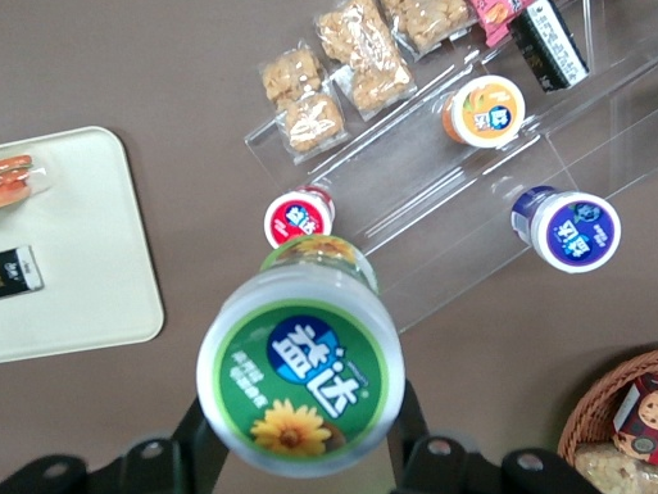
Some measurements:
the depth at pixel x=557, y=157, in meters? 0.532
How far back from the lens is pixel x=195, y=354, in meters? 0.629
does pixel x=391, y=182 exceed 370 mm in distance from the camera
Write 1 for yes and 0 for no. 1
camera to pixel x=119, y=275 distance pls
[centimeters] 61.5
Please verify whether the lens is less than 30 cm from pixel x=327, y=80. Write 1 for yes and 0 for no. 0
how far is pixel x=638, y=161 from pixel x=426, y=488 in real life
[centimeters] 56.0
